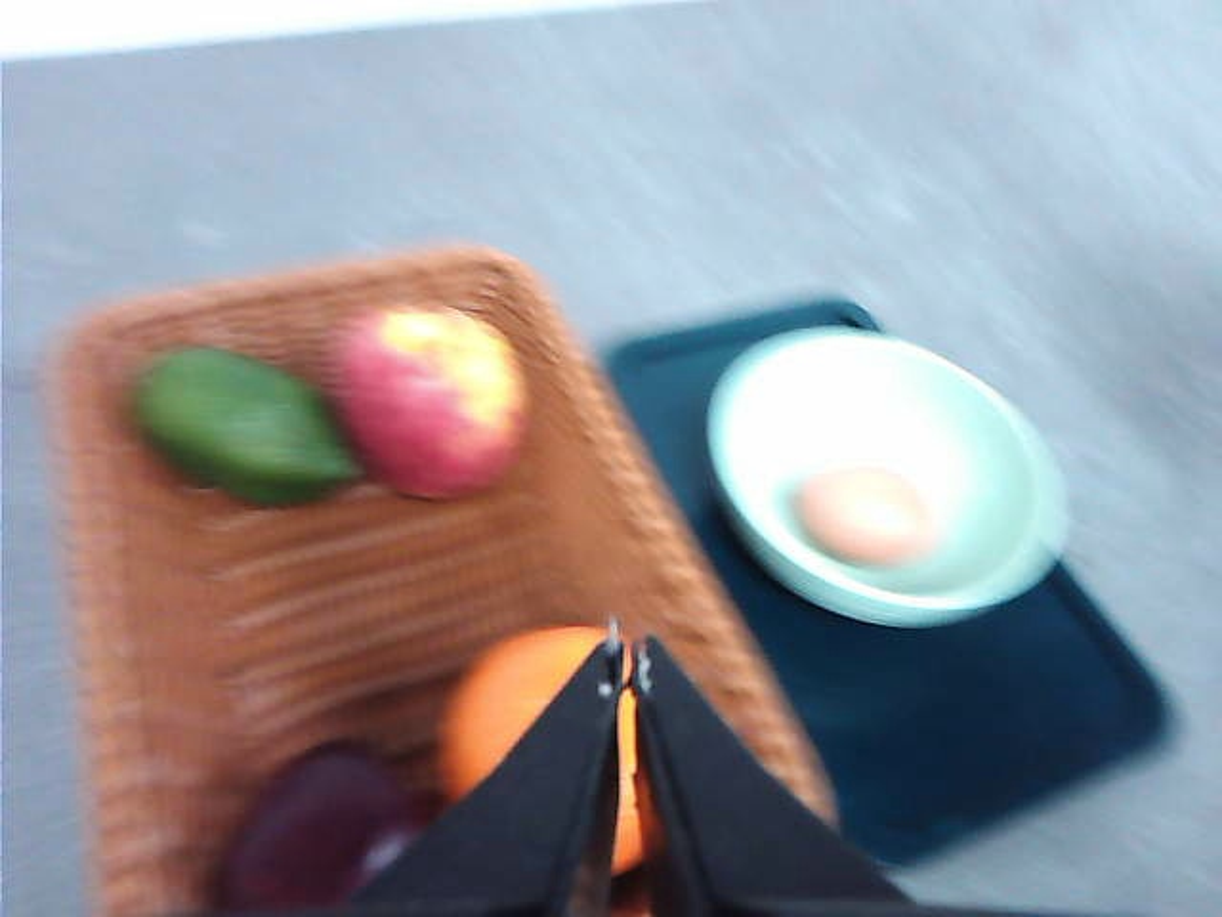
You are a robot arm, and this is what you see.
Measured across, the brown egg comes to 6.2 cm.
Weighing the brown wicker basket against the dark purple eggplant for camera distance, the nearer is the dark purple eggplant.
